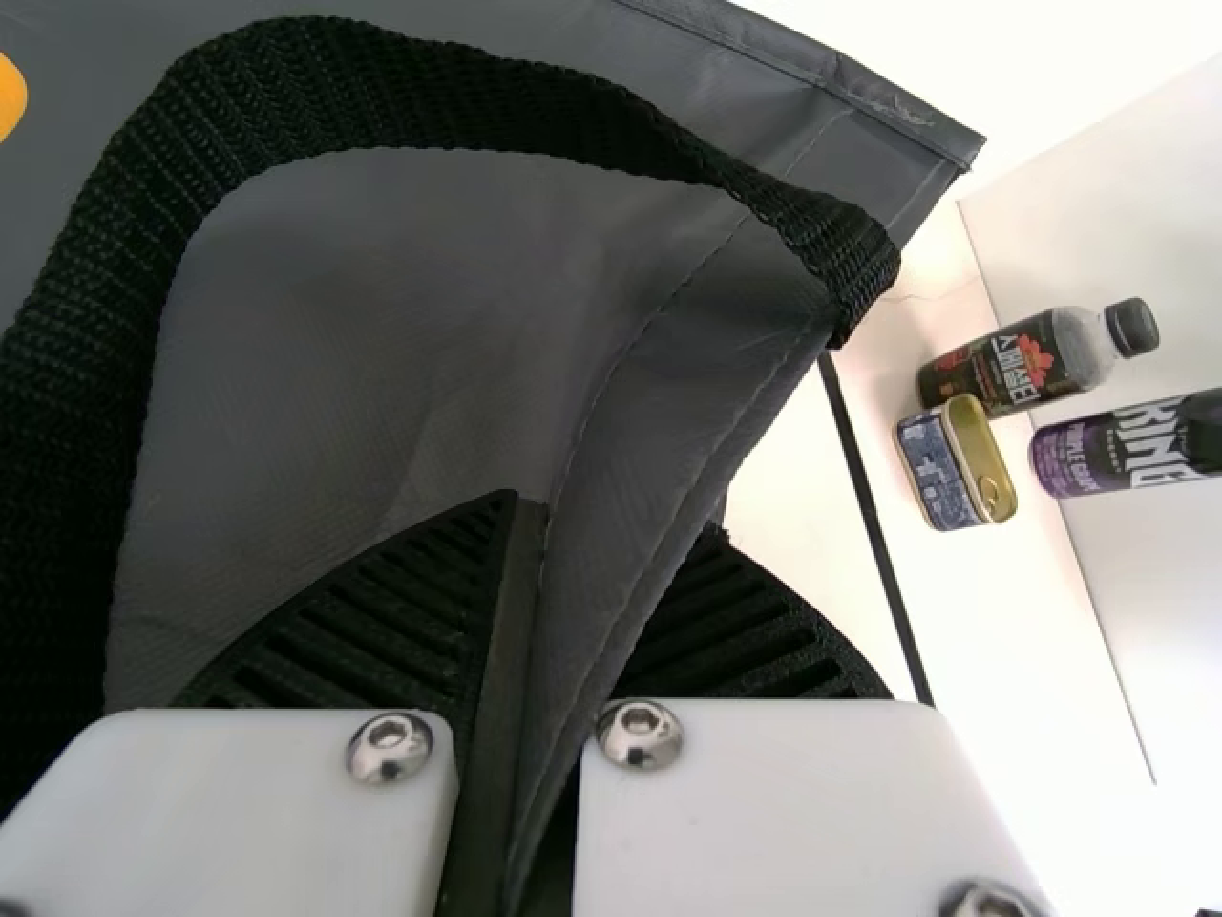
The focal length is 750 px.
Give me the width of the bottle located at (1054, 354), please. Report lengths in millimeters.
It's about 62 millimeters across.

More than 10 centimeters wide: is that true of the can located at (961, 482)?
no

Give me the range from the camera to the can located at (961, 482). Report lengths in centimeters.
About 54.0 centimeters from the camera.

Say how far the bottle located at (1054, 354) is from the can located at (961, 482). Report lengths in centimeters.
About 11.0 centimeters, straight-line.

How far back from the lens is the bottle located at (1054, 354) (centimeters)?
About 52.3 centimeters from the camera.

